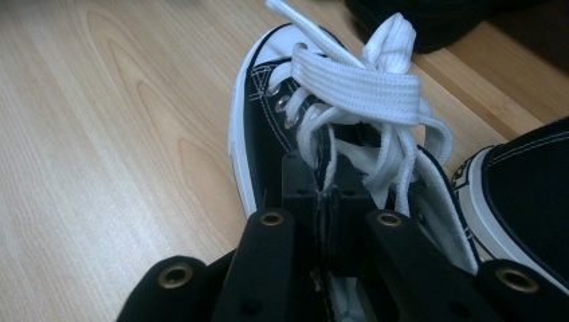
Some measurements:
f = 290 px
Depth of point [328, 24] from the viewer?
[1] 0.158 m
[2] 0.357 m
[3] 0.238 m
3
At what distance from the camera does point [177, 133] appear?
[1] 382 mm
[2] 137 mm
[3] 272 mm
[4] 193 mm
4
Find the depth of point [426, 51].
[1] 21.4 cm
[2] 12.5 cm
1
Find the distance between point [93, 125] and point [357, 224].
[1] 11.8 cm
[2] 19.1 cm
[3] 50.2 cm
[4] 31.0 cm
2
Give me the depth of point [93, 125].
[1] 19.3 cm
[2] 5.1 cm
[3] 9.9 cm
1
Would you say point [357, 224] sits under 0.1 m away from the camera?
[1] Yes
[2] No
1
